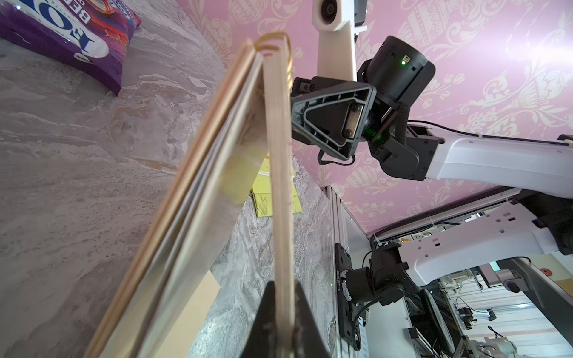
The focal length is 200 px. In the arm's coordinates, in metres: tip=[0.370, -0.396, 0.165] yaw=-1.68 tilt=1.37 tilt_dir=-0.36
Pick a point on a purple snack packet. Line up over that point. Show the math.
Purple snack packet: at (80, 32)
Spot straight below the gripper: (142, 331)
Offset right in the image ≈ -0.172 m
Offset up in the image ≈ 0.201 m
Image right, in the arm's axes = (cos(yaw), sin(yaw)) = (cos(-1.68), sin(-1.68)) = (-0.109, -0.994)
Image up, in the arm's axes = (-sin(yaw), cos(yaw)) = (0.994, -0.109)
Move = offset right × image right + offset up × image up = -0.172 × (-0.109, -0.994) + 0.201 × (0.994, -0.109) = (0.219, 0.149) m
Target = tip + move = (0.370, -0.396) + (0.219, 0.149) = (0.589, -0.247) m
Distance to move = √(0.219² + 0.149²) = 0.265 m
Lined up before moving (within 0.02 m)? 0.265 ≥ 0.02, so no
